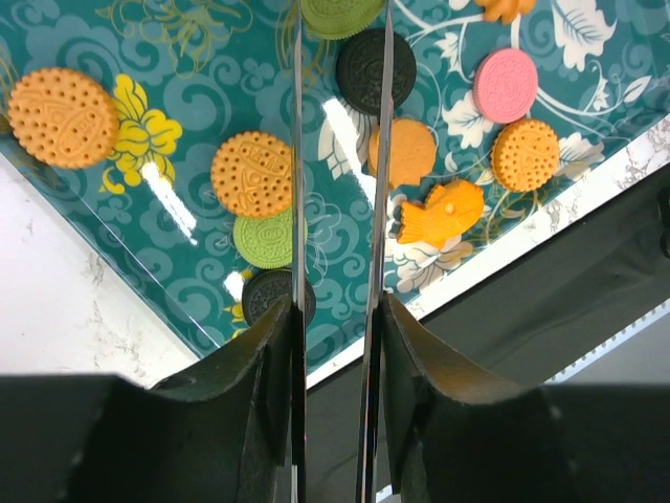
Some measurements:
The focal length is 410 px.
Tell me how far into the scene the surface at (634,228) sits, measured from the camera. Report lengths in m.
0.328 meters
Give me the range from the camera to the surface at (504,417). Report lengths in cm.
4.0 centimeters
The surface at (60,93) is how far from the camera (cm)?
19.7 centimeters
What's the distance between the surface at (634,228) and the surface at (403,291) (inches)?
8.1 inches
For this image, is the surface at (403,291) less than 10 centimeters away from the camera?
No
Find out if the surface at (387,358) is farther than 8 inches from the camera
No
